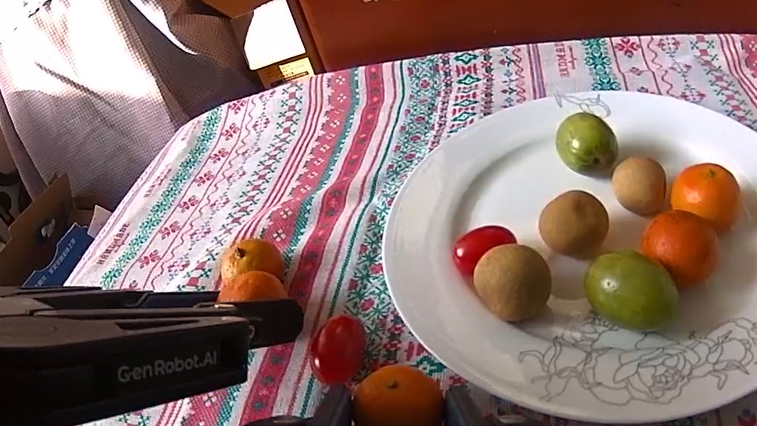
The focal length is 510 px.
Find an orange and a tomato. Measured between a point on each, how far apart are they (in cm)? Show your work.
Orange: at (677, 240), depth ≈ 16.5 cm
Tomato: at (487, 238), depth ≈ 20.3 cm
Gap in the image plane ≈ 6.5 cm
Depth gap = 20.3 − 16.5 = 3.8 cm
Distance = √(gap in the image plane² + depth gap²) = √(6.5² + 3.8²) = 7.5 cm
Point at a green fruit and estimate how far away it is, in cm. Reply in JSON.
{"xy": [628, 287], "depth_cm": 16.0}
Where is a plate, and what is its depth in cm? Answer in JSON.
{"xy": [738, 328], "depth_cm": 15.2}
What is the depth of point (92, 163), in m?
0.556
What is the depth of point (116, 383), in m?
0.109
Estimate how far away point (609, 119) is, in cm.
25.6
